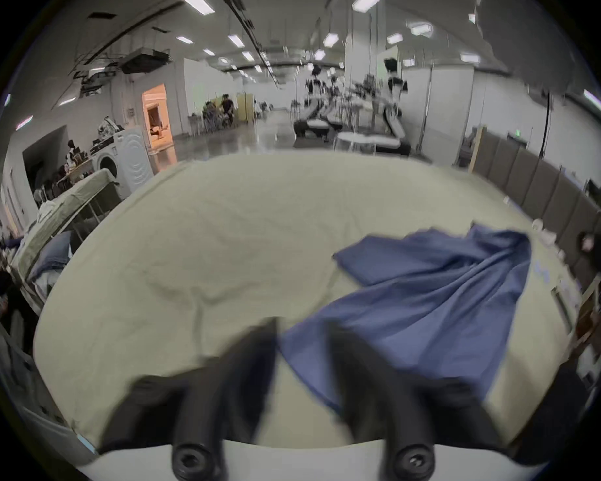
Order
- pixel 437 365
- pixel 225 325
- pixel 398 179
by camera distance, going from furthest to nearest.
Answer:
pixel 398 179
pixel 225 325
pixel 437 365

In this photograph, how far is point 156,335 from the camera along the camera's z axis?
0.179 m

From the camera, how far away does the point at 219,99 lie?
16.559 feet

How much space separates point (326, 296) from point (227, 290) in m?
0.138

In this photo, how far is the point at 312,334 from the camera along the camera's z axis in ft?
0.530

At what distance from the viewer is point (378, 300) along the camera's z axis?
0.728 ft

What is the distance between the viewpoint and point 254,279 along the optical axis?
26.2 centimetres

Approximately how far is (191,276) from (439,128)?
3605 millimetres

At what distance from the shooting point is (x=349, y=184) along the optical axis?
0.523 meters

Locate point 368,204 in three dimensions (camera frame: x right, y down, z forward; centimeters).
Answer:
(16.8, -8.9, 43.2)

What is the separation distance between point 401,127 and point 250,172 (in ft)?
8.300

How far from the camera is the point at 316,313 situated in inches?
8.45

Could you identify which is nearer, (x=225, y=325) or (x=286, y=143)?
(x=225, y=325)

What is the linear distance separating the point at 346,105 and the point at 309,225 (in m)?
4.227

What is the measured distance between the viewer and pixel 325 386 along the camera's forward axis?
0.468 ft

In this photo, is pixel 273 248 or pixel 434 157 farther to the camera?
pixel 434 157

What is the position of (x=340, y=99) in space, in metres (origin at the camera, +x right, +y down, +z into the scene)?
(0.955, -3.409, 3.596)

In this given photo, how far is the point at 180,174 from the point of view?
66.6cm

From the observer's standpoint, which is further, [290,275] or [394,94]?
[394,94]

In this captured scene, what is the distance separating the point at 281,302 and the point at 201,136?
6561 mm

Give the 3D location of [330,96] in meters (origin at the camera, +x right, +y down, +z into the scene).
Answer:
(0.590, -2.838, 2.917)

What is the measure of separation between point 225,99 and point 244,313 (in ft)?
24.935

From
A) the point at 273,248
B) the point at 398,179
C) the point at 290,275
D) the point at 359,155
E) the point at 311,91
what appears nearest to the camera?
the point at 290,275
